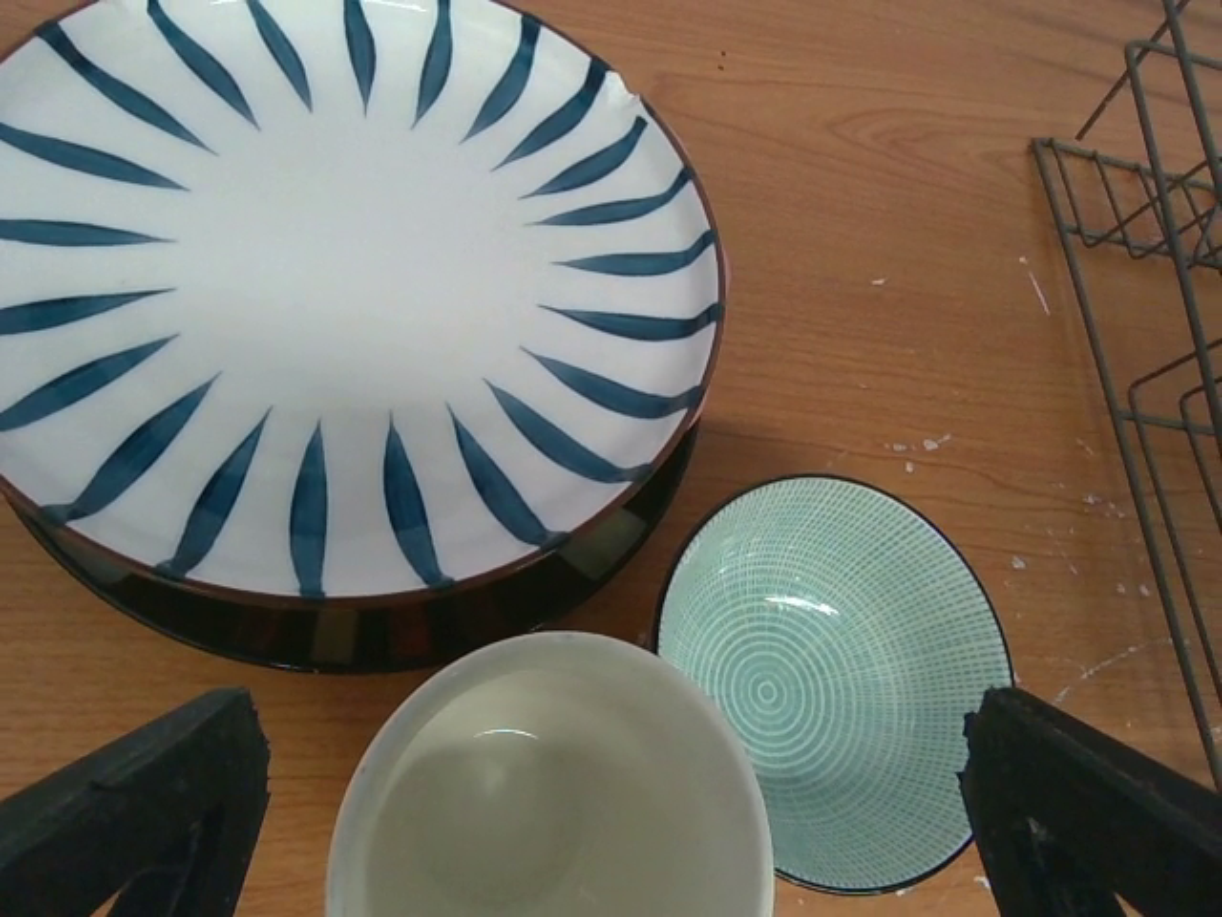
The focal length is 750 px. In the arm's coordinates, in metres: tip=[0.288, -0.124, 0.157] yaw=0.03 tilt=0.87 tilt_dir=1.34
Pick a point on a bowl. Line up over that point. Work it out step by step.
Bowl: pixel (837, 629)
Where the gripper would land: (476, 758)
Gap right in the picture ~ 0.119 m
Gap up in the picture ~ 0.041 m
Picture right, in the arm's axes = (cos(yaw), sin(yaw)) = (cos(0.03), sin(0.03)) = (1.000, 0.030)
Picture up, in the arm's axes = (-sin(yaw), cos(yaw)) = (-0.030, 1.000)
Move = gap right * picture right + gap up * picture up = 0.119 * (1.000, 0.030) + 0.041 * (-0.030, 1.000) = (0.118, 0.045) m
New position = tip + move = (0.288, -0.124) + (0.118, 0.045) = (0.406, -0.079) m
Length of the move = sqrt(0.118**2 + 0.045**2) = 0.126 m
Already lined up (within 0.02 m)? 0.126 >= 0.02, so no
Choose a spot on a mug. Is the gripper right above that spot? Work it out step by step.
Mug: pixel (558, 774)
Where the gripper would land: (476, 758)
Gap right in the picture ~ 0.026 m
Gap up in the picture ~ -0.005 m
Picture right, in the arm's axes = (cos(yaw), sin(yaw)) = (cos(0.03), sin(0.03)) = (1.000, 0.030)
Picture up, in the arm's axes = (-sin(yaw), cos(yaw)) = (-0.030, 1.000)
Move = gap right * picture right + gap up * picture up = 0.026 * (1.000, 0.030) + (-0.005) * (-0.030, 1.000) = (0.026, -0.004) m
New position = tip + move = (0.288, -0.124) + (0.026, -0.004) = (0.314, -0.128) m
Length of the move = sqrt(0.026**2 + (-0.004)**2) = 0.026 m
Lined up (within 0.02 m)? 0.026 >= 0.02, so no
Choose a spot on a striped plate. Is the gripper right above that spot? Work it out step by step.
Striped plate: pixel (363, 291)
Where the gripper would land: (476, 758)
Gap right in the picture ~ -0.045 m
Gap up in the picture ~ 0.117 m
Picture right, in the arm's axes = (cos(yaw), sin(yaw)) = (cos(0.03), sin(0.03)) = (1.000, 0.030)
Picture up, in the arm's axes = (-sin(yaw), cos(yaw)) = (-0.030, 1.000)
Move = gap right * picture right + gap up * picture up = -0.045 * (1.000, 0.030) + 0.117 * (-0.030, 1.000) = (-0.049, 0.116) m
New position = tip + move = (0.288, -0.124) + (-0.049, 0.116) = (0.239, -0.008) m
Length of the move = sqrt((-0.049)**2 + 0.116**2) = 0.126 m
Lined up (within 0.02 m)? 0.126 >= 0.02, so no
